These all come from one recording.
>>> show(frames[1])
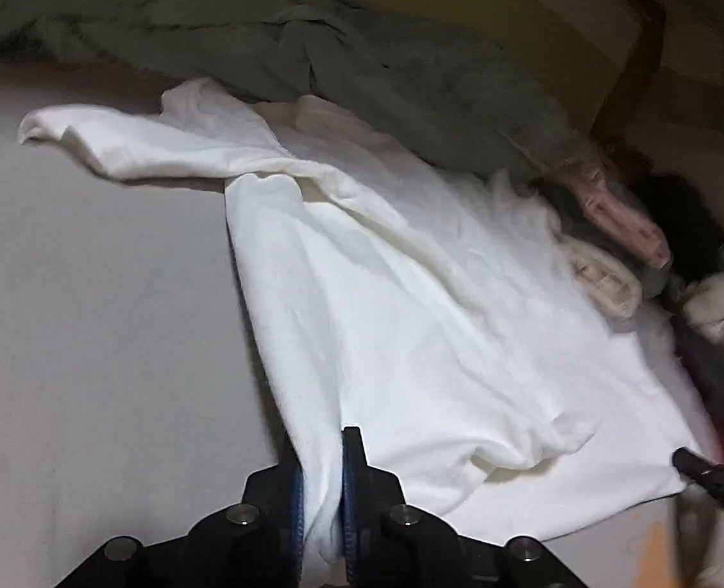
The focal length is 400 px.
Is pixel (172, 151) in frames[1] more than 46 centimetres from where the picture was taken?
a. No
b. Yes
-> a. No
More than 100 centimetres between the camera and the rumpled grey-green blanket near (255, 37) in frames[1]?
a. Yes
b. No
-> b. No
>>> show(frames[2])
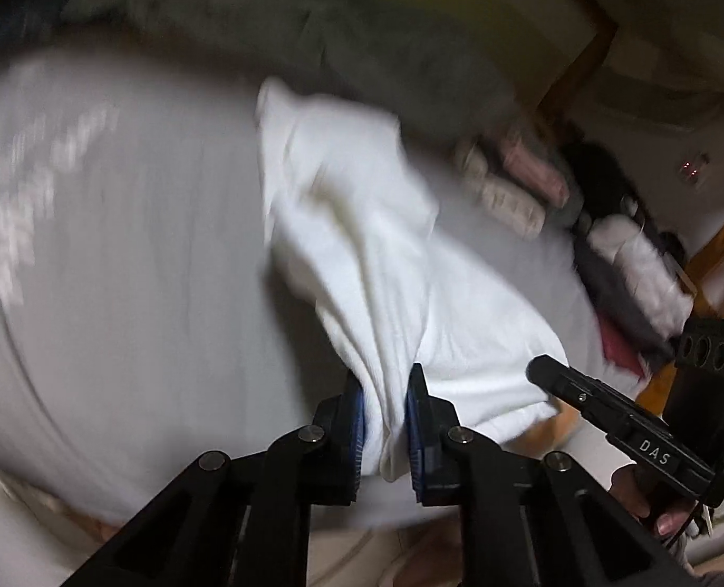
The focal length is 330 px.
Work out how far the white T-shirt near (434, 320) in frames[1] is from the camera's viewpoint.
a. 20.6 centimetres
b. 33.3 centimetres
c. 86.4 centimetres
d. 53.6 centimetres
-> a. 20.6 centimetres
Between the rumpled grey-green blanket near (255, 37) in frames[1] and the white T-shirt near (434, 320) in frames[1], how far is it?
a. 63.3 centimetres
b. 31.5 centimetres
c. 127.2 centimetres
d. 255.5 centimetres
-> a. 63.3 centimetres
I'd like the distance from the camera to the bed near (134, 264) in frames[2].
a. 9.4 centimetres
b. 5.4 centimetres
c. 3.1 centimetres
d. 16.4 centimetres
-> d. 16.4 centimetres
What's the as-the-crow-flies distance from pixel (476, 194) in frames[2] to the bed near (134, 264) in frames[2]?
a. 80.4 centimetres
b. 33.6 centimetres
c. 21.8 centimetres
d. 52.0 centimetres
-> d. 52.0 centimetres
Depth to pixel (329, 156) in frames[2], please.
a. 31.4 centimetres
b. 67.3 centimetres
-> a. 31.4 centimetres
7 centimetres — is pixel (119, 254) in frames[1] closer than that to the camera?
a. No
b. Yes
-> a. No
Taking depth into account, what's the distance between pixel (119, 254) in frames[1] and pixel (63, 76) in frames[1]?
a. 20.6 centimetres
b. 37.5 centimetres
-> b. 37.5 centimetres
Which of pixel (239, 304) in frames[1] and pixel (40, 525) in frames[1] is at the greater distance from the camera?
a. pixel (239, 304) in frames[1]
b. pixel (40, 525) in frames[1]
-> a. pixel (239, 304) in frames[1]
